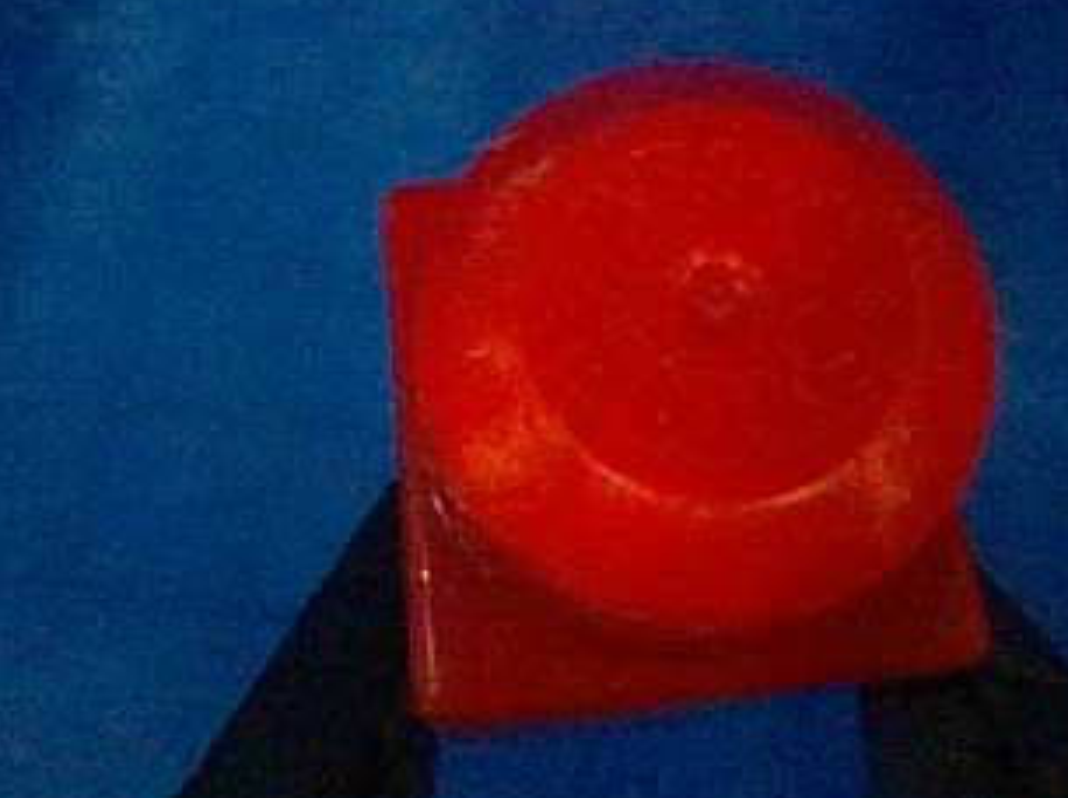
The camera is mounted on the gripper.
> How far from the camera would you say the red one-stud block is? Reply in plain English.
Estimated at 2.8 inches.
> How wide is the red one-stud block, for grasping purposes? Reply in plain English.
1.2 inches or so.
